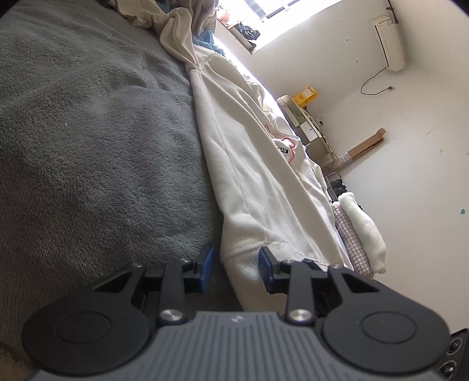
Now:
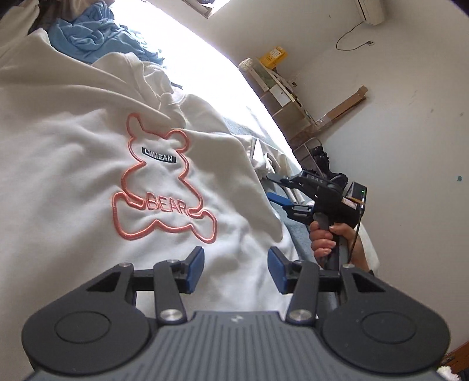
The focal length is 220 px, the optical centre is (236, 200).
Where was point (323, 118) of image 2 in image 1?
[344, 155]
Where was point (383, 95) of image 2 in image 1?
[399, 137]
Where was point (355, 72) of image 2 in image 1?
[375, 115]
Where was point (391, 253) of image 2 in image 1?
[397, 277]
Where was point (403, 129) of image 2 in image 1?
[414, 167]
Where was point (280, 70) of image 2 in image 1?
[310, 109]
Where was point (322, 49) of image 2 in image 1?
[348, 92]
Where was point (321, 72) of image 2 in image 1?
[345, 114]
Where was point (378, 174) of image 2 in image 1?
[389, 207]
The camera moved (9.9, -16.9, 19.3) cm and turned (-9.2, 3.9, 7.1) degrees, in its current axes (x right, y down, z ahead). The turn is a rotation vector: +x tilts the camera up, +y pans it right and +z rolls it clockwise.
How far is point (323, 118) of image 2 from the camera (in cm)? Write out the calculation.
In image 1: (344, 155)
Lens distortion: too large to triangulate
Depth ≈ 191.2 cm
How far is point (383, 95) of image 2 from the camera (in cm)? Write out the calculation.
In image 1: (399, 137)
Lens distortion: too large to triangulate
Depth ≈ 160.5 cm
